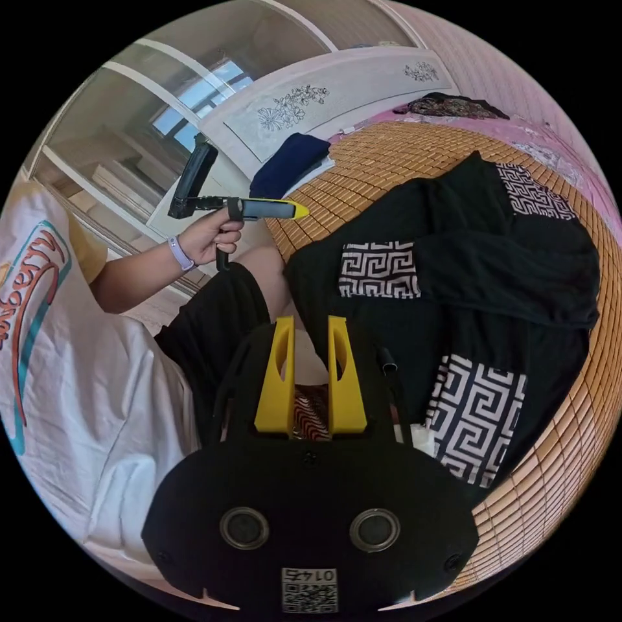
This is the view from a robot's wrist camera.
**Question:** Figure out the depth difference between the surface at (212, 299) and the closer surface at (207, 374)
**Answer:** 63 millimeters.

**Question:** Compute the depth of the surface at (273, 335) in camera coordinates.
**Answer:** 98 millimeters.

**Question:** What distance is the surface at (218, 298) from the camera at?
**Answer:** 290 millimeters.

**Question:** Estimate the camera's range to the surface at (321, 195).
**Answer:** 415 millimeters.

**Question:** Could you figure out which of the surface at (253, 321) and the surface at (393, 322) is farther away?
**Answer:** The surface at (253, 321).

